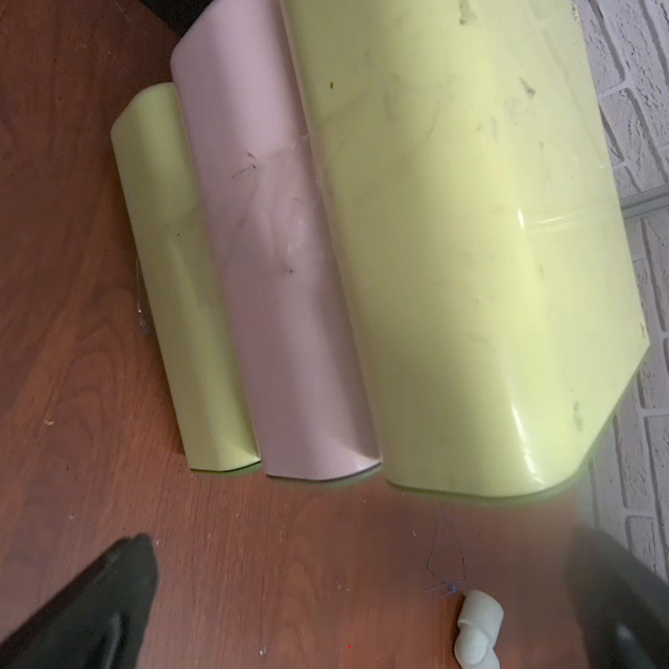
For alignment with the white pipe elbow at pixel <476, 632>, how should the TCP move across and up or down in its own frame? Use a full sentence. The lateral and vertical move bringing the gripper in line with the white pipe elbow at pixel <476, 632> is 10.1 cm right and 36.4 cm down.
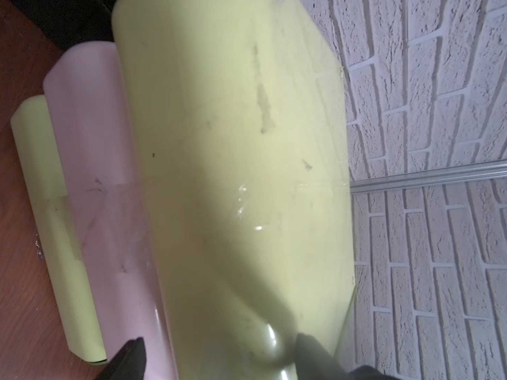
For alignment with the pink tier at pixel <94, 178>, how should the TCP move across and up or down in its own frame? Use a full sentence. The lateral and vertical move bringing the gripper in line with the pink tier at pixel <94, 178> is 6.8 cm left and 4.5 cm up.
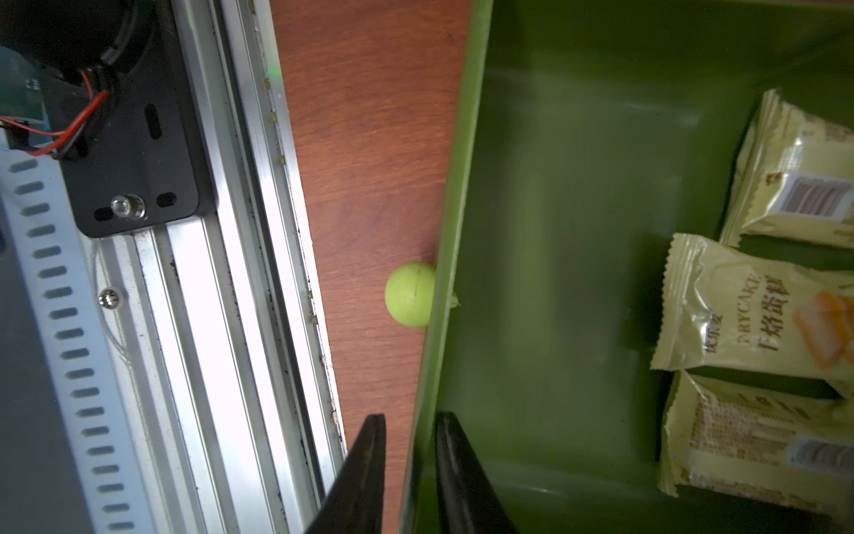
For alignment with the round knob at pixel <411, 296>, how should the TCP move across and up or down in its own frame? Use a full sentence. The lateral and vertical move bringing the gripper in line with the round knob at pixel <411, 296> is 0.2 cm left and 2.6 cm up.
